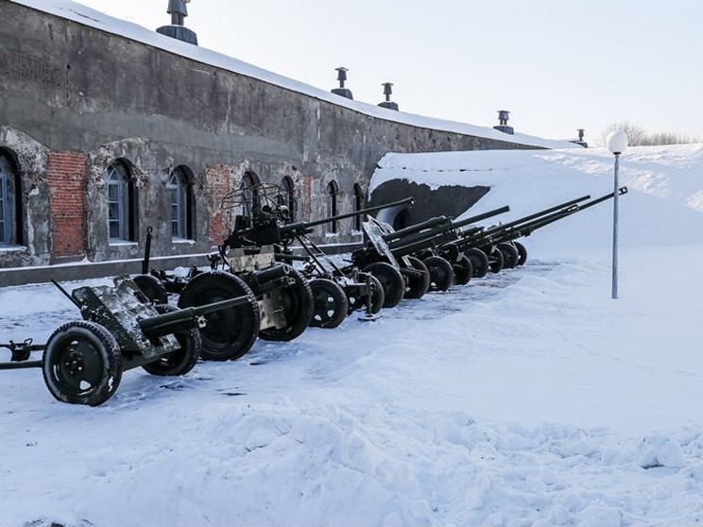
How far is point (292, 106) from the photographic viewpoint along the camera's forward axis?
64.5 ft

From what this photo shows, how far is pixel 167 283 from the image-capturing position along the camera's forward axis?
9.22m

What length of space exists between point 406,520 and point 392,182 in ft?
69.9

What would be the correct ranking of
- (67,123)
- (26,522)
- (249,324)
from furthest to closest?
(67,123) > (249,324) > (26,522)

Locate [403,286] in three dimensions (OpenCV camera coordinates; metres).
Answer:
(0.72, 0.32, 10.19)

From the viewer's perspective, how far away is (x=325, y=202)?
72.2 feet

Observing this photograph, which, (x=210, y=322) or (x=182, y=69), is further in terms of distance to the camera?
(x=182, y=69)

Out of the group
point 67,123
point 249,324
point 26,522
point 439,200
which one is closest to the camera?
point 26,522

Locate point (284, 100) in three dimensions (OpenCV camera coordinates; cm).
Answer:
(-172, -422, 1925)

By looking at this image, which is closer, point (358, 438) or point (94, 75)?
point (358, 438)

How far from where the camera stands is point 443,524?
324cm

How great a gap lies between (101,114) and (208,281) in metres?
7.52

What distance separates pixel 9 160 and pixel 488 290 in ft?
25.9

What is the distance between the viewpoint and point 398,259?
1131cm

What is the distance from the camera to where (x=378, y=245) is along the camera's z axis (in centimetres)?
1058

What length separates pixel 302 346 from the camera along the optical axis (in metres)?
7.54

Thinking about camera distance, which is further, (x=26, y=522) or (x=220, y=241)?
(x=220, y=241)

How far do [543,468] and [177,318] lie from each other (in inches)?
120

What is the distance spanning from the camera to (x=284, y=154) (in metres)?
19.4

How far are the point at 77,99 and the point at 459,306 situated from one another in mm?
7317

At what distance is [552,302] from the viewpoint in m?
10.0

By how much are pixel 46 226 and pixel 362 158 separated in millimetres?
13388

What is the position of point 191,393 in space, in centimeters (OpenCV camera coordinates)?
(-121, 98, 563)
